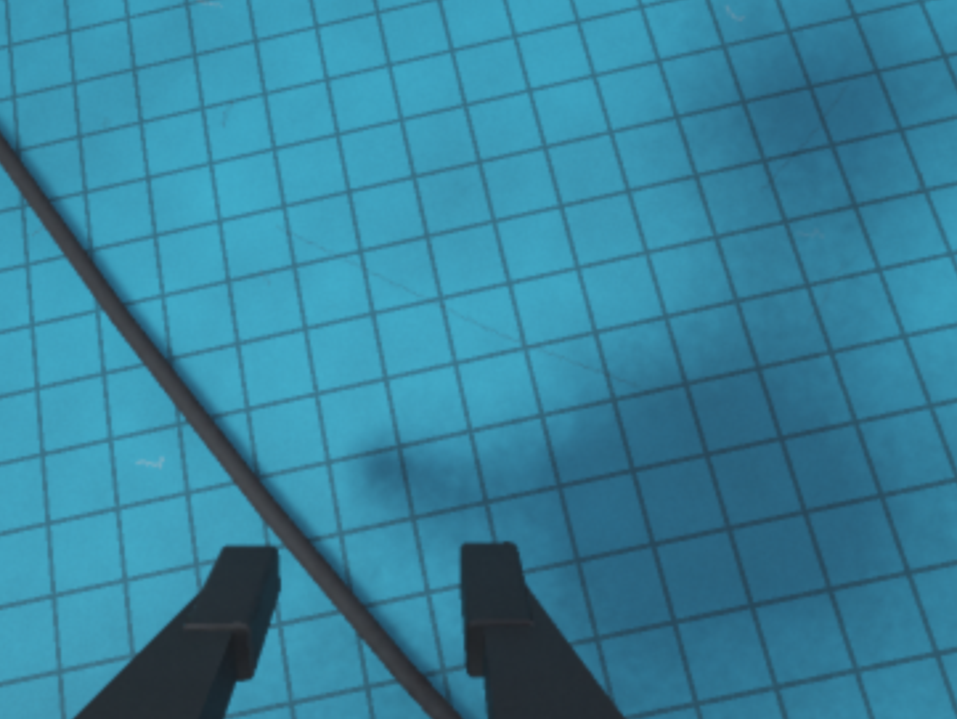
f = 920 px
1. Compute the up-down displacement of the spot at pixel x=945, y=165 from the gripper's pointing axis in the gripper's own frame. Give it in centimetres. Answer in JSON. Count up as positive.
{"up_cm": 6.3}
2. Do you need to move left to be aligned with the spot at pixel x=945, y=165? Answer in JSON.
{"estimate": false}
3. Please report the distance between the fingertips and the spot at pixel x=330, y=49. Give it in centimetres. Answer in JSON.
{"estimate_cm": 14.7}
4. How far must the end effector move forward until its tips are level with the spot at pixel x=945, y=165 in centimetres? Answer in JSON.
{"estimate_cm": 8.1}
